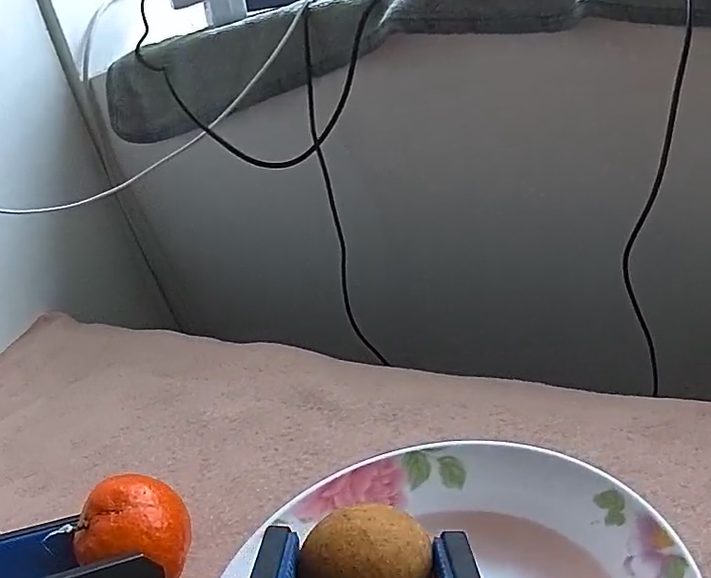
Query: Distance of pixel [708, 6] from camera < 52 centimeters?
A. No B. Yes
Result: B.
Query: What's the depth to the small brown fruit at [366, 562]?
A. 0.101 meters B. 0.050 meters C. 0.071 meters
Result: A.
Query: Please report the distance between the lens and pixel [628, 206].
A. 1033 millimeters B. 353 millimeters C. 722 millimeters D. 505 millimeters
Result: B.
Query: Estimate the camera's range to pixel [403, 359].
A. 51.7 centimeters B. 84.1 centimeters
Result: A.
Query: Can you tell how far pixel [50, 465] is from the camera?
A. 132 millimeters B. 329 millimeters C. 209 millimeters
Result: B.
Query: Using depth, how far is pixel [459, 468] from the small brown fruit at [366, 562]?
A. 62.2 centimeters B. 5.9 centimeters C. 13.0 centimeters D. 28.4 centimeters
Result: C.
